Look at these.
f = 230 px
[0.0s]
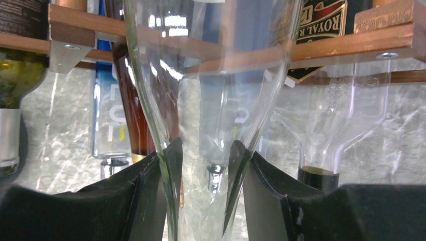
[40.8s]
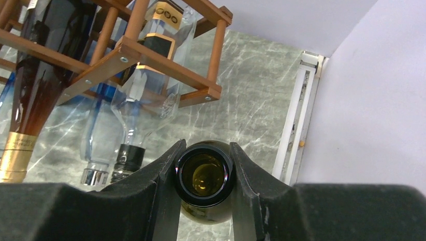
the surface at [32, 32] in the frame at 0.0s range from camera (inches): 8.4
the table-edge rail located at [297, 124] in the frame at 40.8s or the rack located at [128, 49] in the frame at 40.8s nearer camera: rack
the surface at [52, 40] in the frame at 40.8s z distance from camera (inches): 11.7
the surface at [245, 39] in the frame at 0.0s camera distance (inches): 3.3
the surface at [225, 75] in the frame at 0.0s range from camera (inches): 3.4
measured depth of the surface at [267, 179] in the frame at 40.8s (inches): 3.2
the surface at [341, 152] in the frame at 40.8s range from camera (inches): 11.7
